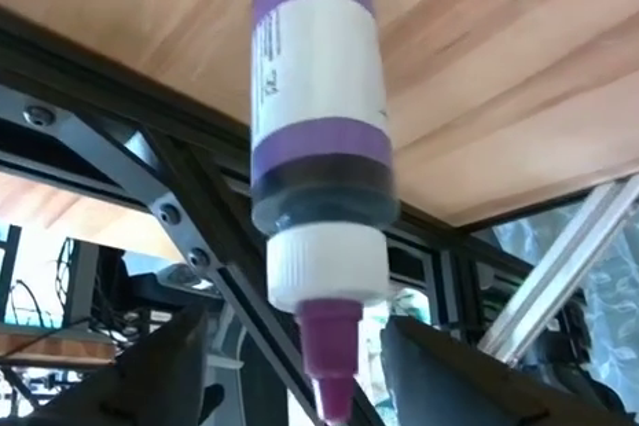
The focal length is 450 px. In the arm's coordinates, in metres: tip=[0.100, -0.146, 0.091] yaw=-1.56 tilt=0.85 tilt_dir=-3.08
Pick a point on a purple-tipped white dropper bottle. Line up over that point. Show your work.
Purple-tipped white dropper bottle: at (319, 194)
Spot straight below the gripper: (272, 26)
Gap right in the image ≈ 0.003 m
Gap up in the image ≈ 0.029 m, after correcting for the viewing angle (in raw pixels, the point is below the landing spot)
Image right, in the arm's axes = (cos(yaw), sin(yaw)) = (cos(-1.56), sin(-1.56)) = (0.011, -1.000)
Image up, in the arm's axes = (-sin(yaw), cos(yaw)) = (1.000, 0.011)
Move = gap right × image right + gap up × image up = 0.003 × (0.011, -1.000) + 0.029 × (1.000, 0.011) = (0.029, -0.003) m
New position = tip + move = (0.100, -0.146) + (0.029, -0.003) = (0.129, -0.149) m
Distance to move = √(0.029² + (-0.003)²) = 0.029 m
Lined up to begin with (within 0.02 m)? 0.029 ≥ 0.02, so no
